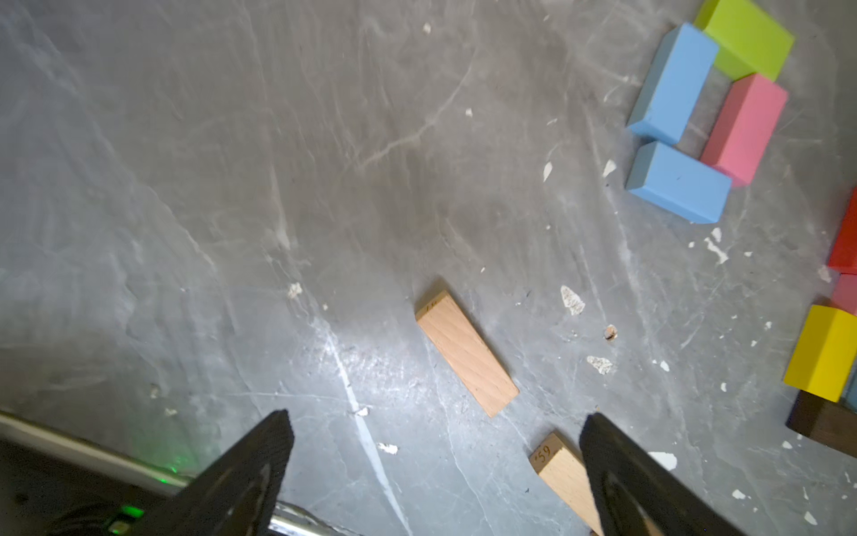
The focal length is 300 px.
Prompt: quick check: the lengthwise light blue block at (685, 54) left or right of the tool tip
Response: Right.

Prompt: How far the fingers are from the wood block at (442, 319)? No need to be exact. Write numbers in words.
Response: Eight centimetres.

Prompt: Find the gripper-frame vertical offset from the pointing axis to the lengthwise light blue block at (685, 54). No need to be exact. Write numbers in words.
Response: Eleven centimetres up.

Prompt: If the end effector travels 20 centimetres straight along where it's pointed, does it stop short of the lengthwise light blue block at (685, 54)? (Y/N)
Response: N.

